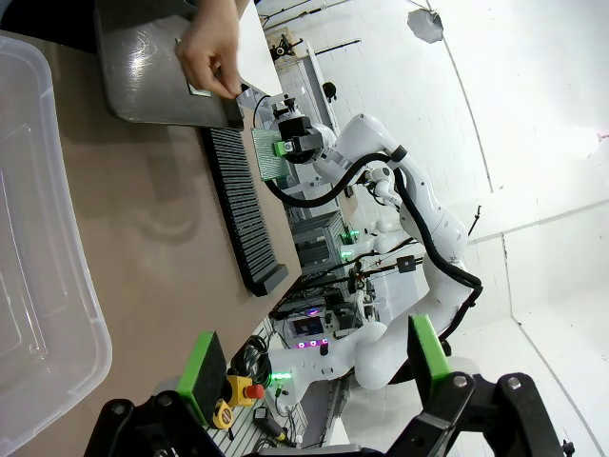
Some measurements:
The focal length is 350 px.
### Tell me the distance from the camera to the point at (402, 45).
Approximately 3.65 m

### Estimate how far from the lens the point at (569, 41) is.
Approximately 3.01 m

### Report the point-to-point distance between the point at (550, 274) and the point at (402, 45).
Approximately 3.58 m

### Compute the norm of the vector from the point at (232, 193) to the point at (383, 349).
Approximately 0.58 m

### How far does the point at (550, 274) lie from the point of view of this shot?
Approximately 3.84 m

### Out of the point at (383, 349) and the point at (179, 338), which is closer in?
The point at (179, 338)

